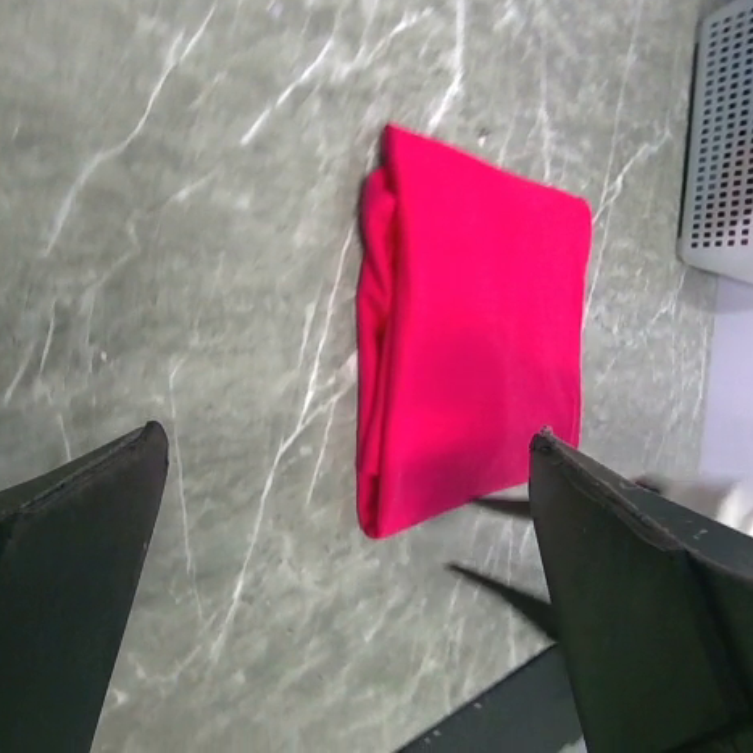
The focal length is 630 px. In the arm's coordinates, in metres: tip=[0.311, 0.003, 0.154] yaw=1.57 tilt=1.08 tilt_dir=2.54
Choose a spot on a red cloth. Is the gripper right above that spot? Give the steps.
Red cloth: pixel (474, 265)
Where the gripper would land: (93, 395)
Error right in the picture ≈ 0.226 m
Error up in the picture ≈ 0.067 m
Picture right, in the arm's axes = (cos(yaw), sin(yaw)) = (cos(1.57), sin(1.57)) = (0.001, 1.000)
Picture up, in the arm's axes = (-sin(yaw), cos(yaw)) = (-1.000, 0.001)
Move = error right × picture right + error up × picture up = 0.226 × (0.001, 1.000) + 0.067 × (-1.000, 0.001) = (-0.067, 0.226) m
Target = tip + move = (0.311, 0.003) + (-0.067, 0.226) = (0.244, 0.229) m
Distance to move = √((-0.067)² + 0.226²) = 0.236 m
Lined up (within 0.02 m)? 0.236 ≥ 0.02, so no
